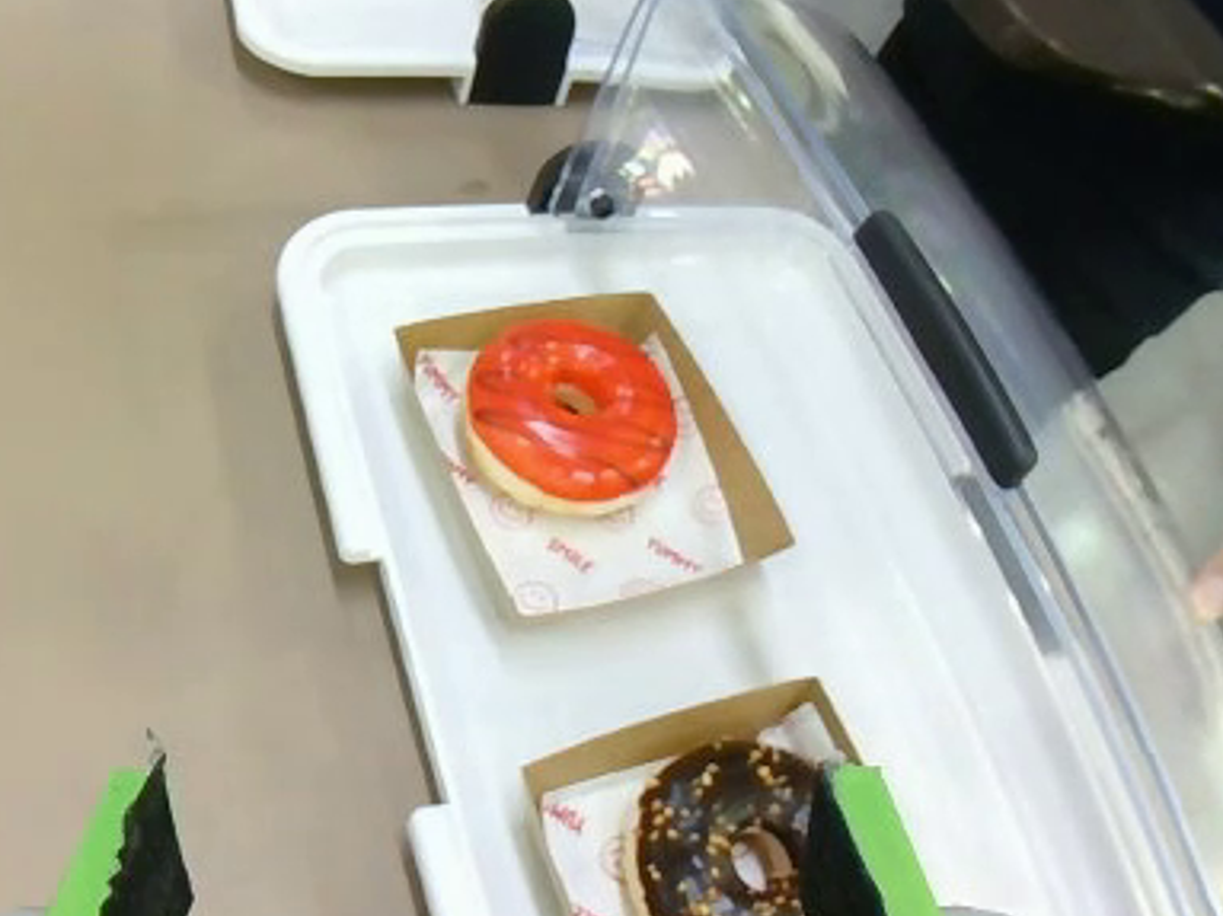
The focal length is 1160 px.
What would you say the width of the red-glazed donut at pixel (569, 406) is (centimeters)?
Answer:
About 8.9 centimeters across.
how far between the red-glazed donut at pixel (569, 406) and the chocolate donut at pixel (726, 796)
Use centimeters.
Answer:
Close to 17.3 centimeters.
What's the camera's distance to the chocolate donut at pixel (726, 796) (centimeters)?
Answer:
Roughly 39.0 centimeters.
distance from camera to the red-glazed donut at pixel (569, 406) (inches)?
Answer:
Roughly 18.8 inches.
